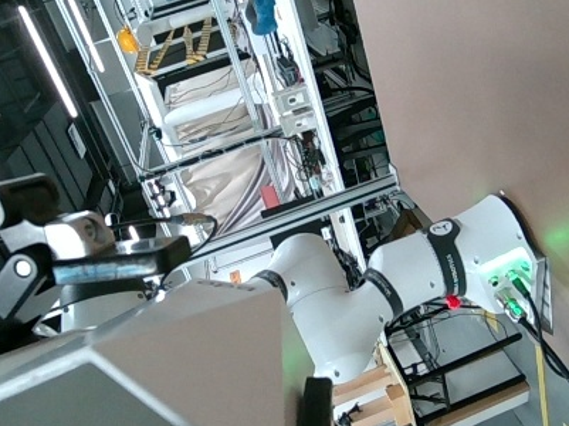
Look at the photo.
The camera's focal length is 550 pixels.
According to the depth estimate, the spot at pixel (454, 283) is 36.0 in from the camera.
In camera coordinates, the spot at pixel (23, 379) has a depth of 5.9 in.
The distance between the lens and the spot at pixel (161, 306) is 6.8 in.
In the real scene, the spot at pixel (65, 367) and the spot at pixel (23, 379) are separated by 0.4 in, point to point.
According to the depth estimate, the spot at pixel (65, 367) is 5.9 in from the camera.
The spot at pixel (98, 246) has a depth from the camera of 10.9 in.
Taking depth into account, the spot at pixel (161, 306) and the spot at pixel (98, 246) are 4.6 in apart.
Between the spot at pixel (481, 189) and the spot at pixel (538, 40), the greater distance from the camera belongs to the spot at pixel (481, 189).
